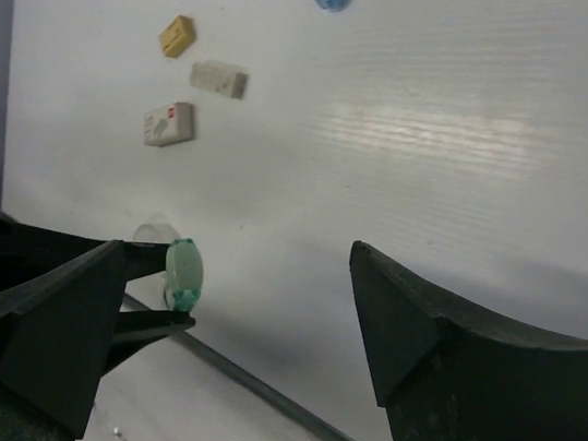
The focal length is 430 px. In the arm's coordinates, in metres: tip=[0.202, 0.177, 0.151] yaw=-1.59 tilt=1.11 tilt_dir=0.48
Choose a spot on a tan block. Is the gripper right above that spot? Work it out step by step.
Tan block: at (177, 35)
Going straight down, the gripper lands at: (408, 235)
Gap right in the picture ≈ -0.194 m
Gap up in the picture ≈ 0.165 m
Picture right, in the arm's axes = (cos(yaw), sin(yaw)) = (cos(-1.59), sin(-1.59)) = (-0.019, -1.000)
Picture up, in the arm's axes = (-sin(yaw), cos(yaw)) = (1.000, -0.019)
Move = gap right × picture right + gap up × picture up = -0.194 × (-0.019, -1.000) + 0.165 × (1.000, -0.019) = (0.169, 0.191) m
New position = tip + move = (0.202, 0.177) + (0.169, 0.191) = (0.371, 0.368) m
Distance to move = √(0.169² + 0.191²) = 0.255 m
Lined up (within 0.02 m)? 0.255 ≥ 0.02, so no
